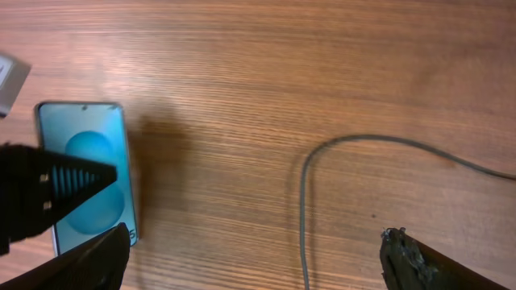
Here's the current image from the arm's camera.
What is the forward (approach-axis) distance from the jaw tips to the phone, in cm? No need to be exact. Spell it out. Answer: Fifteen centimetres.
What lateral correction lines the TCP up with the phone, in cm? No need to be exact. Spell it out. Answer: Left: sixteen centimetres.
